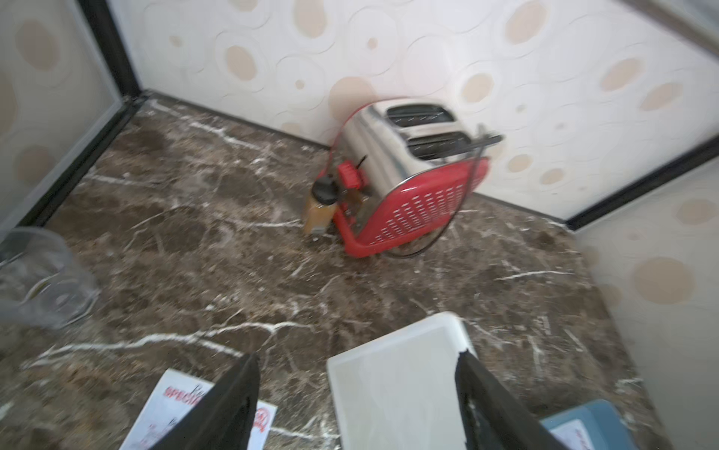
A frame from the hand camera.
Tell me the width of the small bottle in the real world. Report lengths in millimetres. Around 48 millimetres across.
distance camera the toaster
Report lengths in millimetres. About 345 millimetres.
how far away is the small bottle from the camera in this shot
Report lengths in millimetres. Its depth is about 388 millimetres.
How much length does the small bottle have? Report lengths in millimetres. Looks like 105 millimetres.
